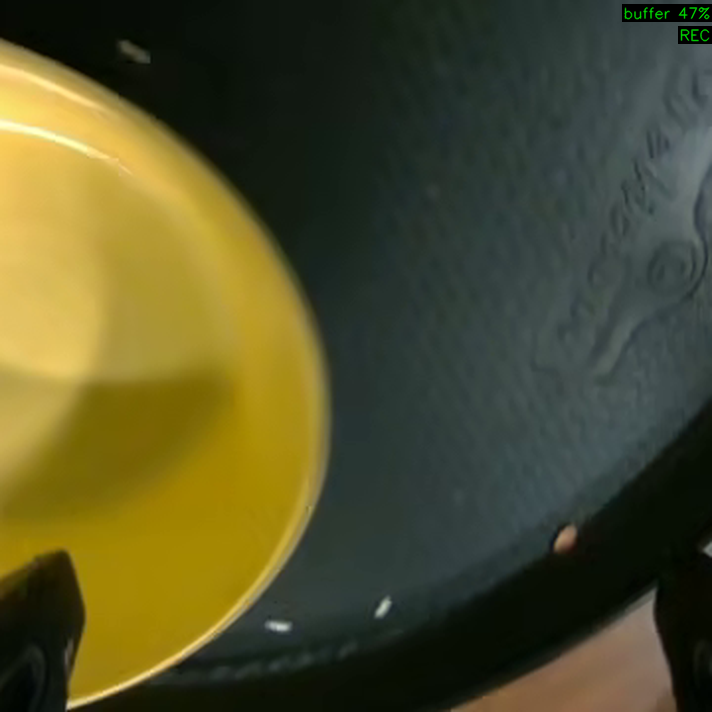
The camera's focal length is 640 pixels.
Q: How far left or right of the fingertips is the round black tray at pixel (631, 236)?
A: right: 0.065 metres
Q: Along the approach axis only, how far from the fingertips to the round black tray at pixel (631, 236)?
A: approx. 0.087 metres
